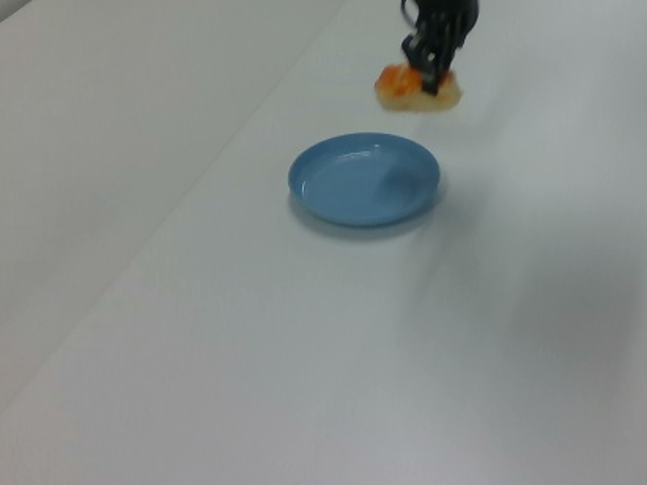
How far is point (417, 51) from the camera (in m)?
1.086
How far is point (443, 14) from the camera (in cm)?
109.8
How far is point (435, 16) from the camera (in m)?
1.087
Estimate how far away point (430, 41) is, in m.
1.113
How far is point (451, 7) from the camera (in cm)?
107.0
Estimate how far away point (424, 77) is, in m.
1.160
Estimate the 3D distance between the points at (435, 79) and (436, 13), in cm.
10.5
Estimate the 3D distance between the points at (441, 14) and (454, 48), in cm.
7.1
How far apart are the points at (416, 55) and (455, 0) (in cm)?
7.6
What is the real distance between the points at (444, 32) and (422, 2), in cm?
4.9
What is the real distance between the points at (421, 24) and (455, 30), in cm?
5.6
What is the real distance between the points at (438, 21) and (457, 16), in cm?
3.4
